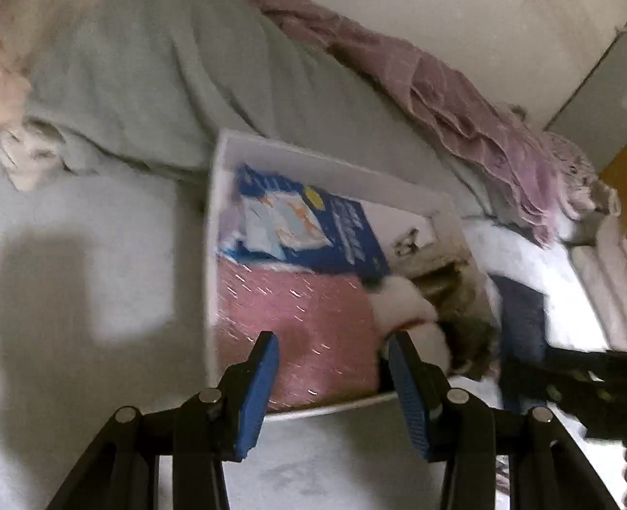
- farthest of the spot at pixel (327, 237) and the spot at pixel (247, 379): the spot at pixel (327, 237)
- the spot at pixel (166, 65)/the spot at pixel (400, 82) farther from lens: the spot at pixel (400, 82)
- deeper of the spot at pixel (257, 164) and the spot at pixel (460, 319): the spot at pixel (257, 164)
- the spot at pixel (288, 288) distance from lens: 6.7 inches
